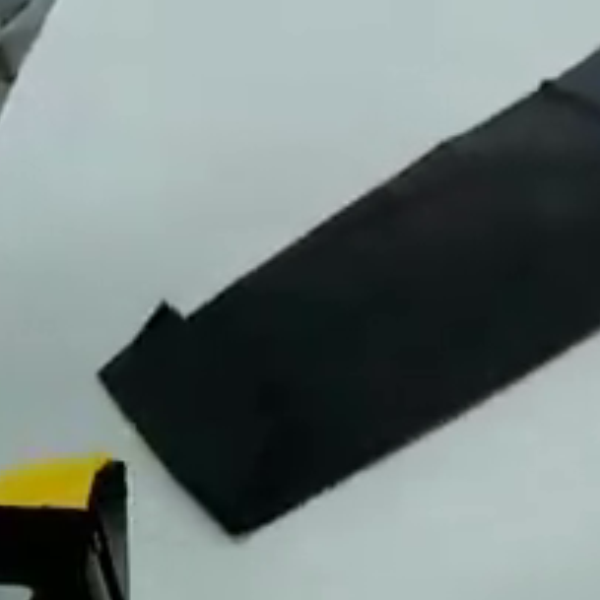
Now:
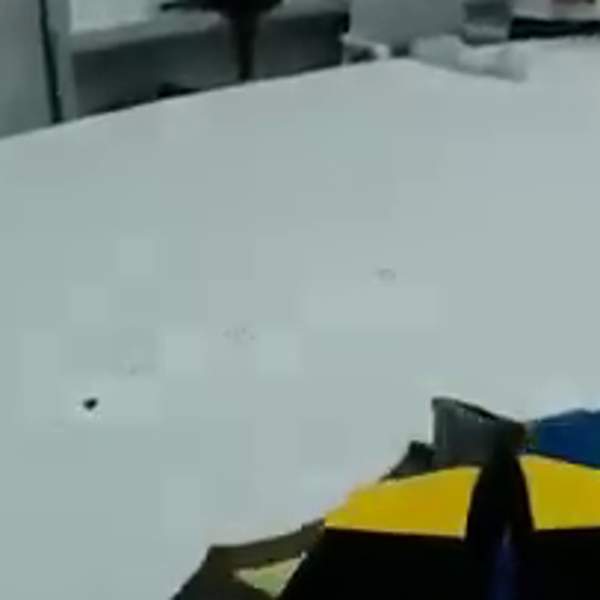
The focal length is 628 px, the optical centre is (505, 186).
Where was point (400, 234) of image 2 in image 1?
out of view
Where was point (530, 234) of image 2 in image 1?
out of view
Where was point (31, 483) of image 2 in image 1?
out of view
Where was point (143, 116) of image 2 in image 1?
out of view
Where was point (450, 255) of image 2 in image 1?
out of view
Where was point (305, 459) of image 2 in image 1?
out of view
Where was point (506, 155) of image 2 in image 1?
out of view
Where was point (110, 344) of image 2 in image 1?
out of view
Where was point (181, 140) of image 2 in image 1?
out of view
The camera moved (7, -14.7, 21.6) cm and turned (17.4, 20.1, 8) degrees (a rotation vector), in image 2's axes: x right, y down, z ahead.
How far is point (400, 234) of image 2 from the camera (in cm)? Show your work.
Match in image 1: out of view, so can't triangulate
Depth: about 51.4 cm
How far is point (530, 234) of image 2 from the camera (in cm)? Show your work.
Match in image 1: out of view, so can't triangulate
Depth: about 53.0 cm
